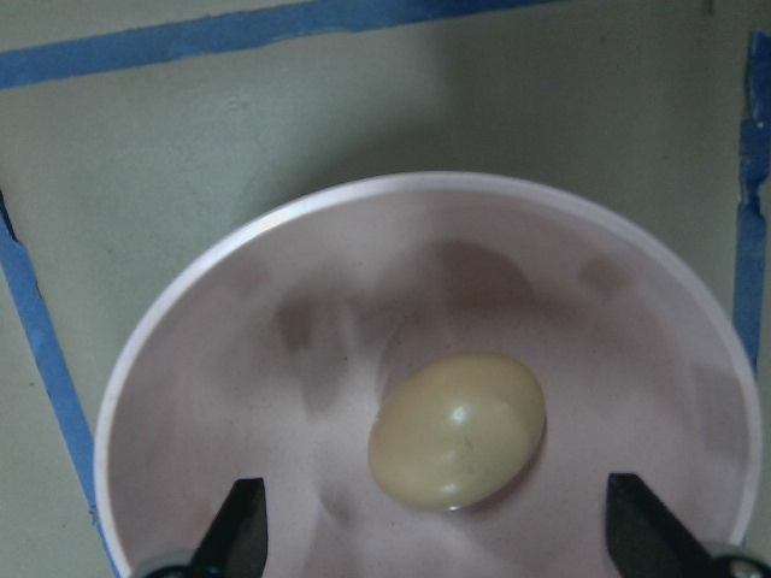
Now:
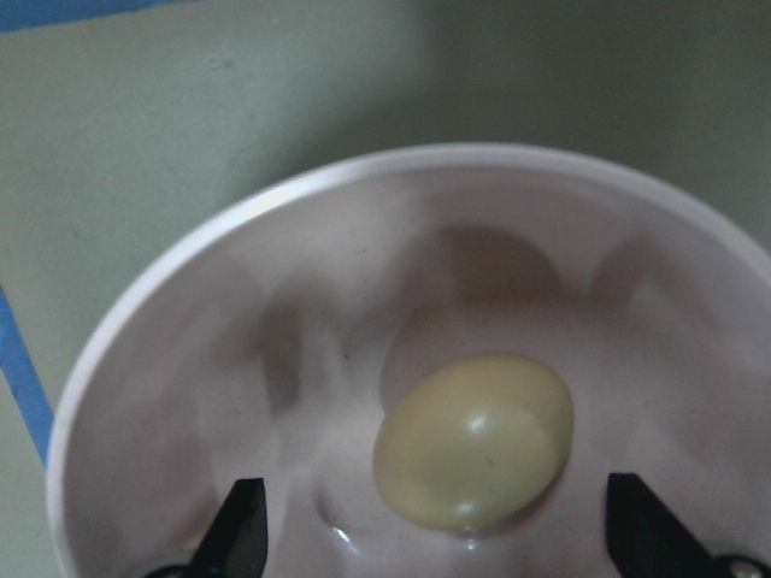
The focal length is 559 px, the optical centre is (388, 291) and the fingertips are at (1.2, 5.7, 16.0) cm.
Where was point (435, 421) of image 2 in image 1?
[422, 411]
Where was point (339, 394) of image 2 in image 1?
[338, 392]
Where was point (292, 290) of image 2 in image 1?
[303, 294]
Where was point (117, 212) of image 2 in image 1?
[146, 231]
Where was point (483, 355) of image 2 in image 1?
[465, 354]
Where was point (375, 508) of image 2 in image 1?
[372, 497]
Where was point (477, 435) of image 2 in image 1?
[458, 421]
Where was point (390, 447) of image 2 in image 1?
[383, 435]
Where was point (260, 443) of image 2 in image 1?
[269, 436]
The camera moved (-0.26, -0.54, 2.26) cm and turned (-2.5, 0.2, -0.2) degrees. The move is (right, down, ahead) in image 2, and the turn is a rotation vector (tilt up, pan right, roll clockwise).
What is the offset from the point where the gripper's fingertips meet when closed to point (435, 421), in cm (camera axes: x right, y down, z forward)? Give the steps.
Same point in image 1: (422, 411)
Lens distortion: small
Without the rotation = (422, 411) rotated by (2.5, -0.2, 0.2) degrees = (419, 386)
Shift in y = 386 − 421 = -35 px
Pixels from centre = 386 − 291 = 95 px
Depth = (focal length × move down − pixels from centre × move ahead) ÷ shift = (559 × (-0.54) − 95 × 2.26) ÷ (-35) = (-301.86 − 214.7) ÷ (-35) = -516.56 ÷ (-35) = 14.8 cm
Right of the camera = (x − centre x) × depth ÷ focal length = (435 − 388) × 14.8 ÷ 559 = 1.2 cm
Down from the camera = (y − centre y) × depth ÷ focal length = (421 − 291) × 14.8 ÷ 559 = 3.4 cm
Offset = (right, down, depth) − fingertips = (1.2, 3.4, 14.8) − (1.2, 5.7, 16.0) = (0.0, -2.3, -1.2) cm
Would the fingertips close on that exact spot? no
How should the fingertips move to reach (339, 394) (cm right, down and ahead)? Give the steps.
Same point in image 1: (338, 392)
Lens distortion: small
Without the rotation = (338, 392) rotated by (2.5, -0.2, 0.2) degrees = (336, 367)
Shift in y = 367 − 394 = -27 px
Pixels from centre = 367 − 291 = 76 px
Depth = (focal length × move down − pixels from centre × move ahead) ÷ shift = (559 × (-0.54) − 76 × 2.26) ÷ (-27) = (-301.86 − 171.76) ÷ (-27) = -473.62 ÷ (-27) = 17.5 cm
Right of the camera = (x − centre x) × depth ÷ focal length = (339 − 388) × 17.5 ÷ 559 = -1.5 cm
Down from the camera = (y − centre y) × depth ÷ focal length = (394 − 291) × 17.5 ÷ 559 = 3.2 cm
Offset = (right, down, depth) − fingertips = (-1.5, 3.2, 17.5) − (1.2, 5.7, 16.0) = (-2.7, -2.5, 1.5) cm
Would the fingertips close on that exact spot? no
